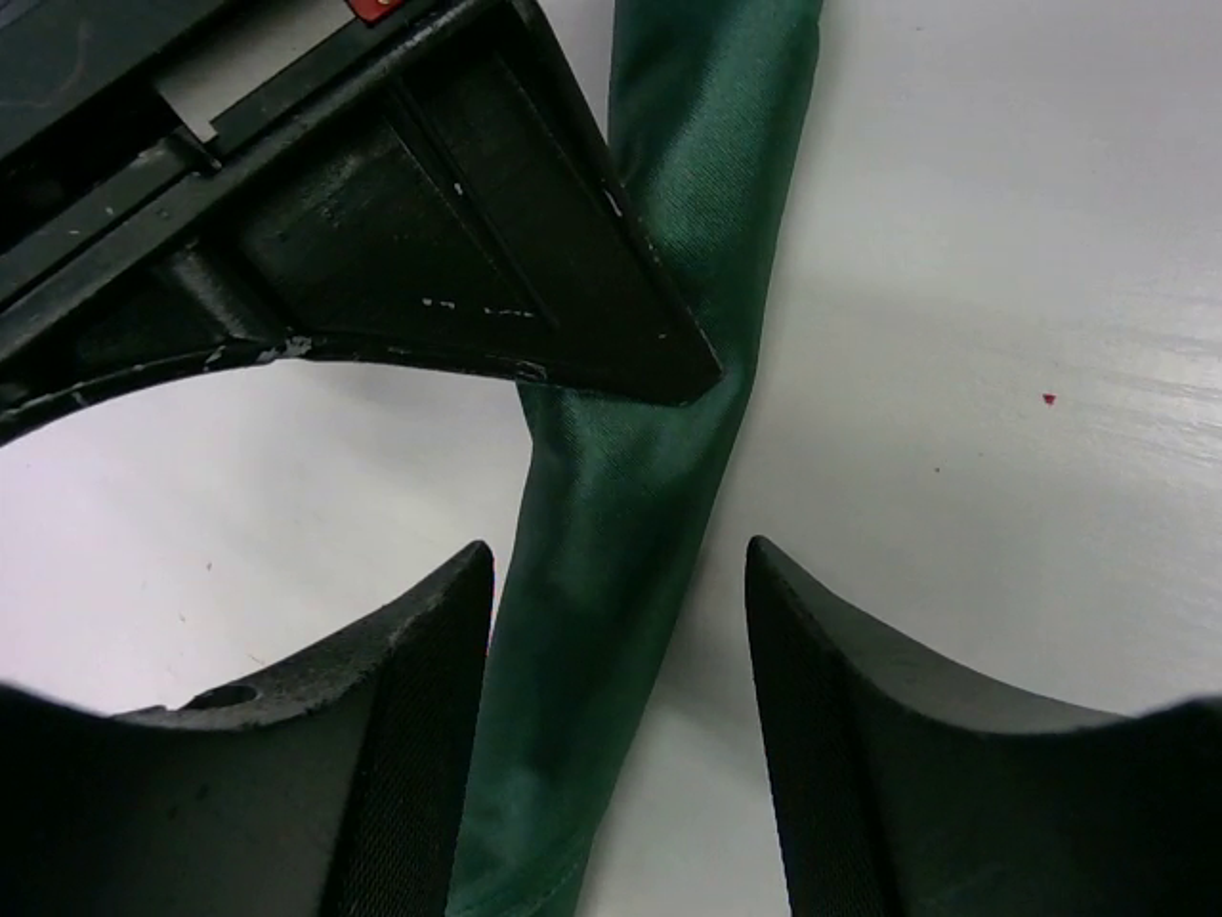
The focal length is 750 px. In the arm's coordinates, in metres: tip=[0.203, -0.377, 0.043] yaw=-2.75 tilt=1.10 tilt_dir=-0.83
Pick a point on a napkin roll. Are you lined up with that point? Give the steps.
Napkin roll: at (632, 478)
Where the gripper would land if lowered vertically: (645, 554)
Error right in the image ≈ 0.000 m
Error up in the image ≈ 0.015 m
Image right, in the arm's axes = (cos(yaw), sin(yaw)) = (cos(-2.75), sin(-2.75)) = (-0.924, -0.382)
Image up, in the arm's axes = (-sin(yaw), cos(yaw)) = (0.382, -0.924)
Move = error right × image right + error up × image up = 0.000 × (-0.924, -0.382) + 0.015 × (0.382, -0.924) = (0.006, -0.014) m
Goal = tip + move = (0.203, -0.377) + (0.006, -0.014) = (0.209, -0.391) m
Distance to move = √(0.006² + (-0.014)²) = 0.015 m
Lined up (within 0.02 m)? 0.015 < 0.02, so yes
